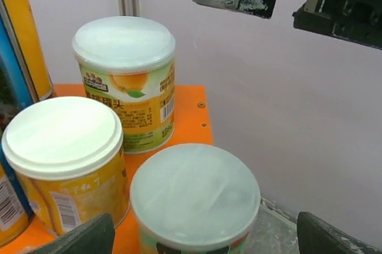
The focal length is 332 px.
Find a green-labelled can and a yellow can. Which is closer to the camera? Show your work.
Green-labelled can: at (194, 229), depth ≈ 15.6 cm
Yellow can: at (69, 178), depth ≈ 17.6 cm
Depths: 15.6 < 17.6
Closer to the camera: green-labelled can
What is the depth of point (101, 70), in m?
0.226
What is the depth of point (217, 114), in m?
0.707
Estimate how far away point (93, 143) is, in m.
0.184
